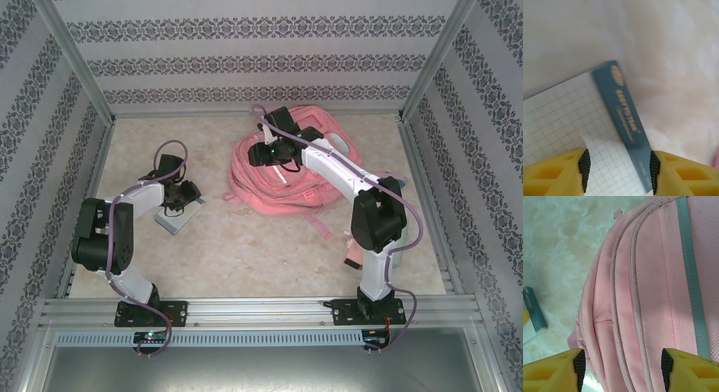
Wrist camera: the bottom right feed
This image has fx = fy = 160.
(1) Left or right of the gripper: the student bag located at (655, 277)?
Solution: right
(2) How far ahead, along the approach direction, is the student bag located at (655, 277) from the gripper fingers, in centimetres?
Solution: 8.4 cm
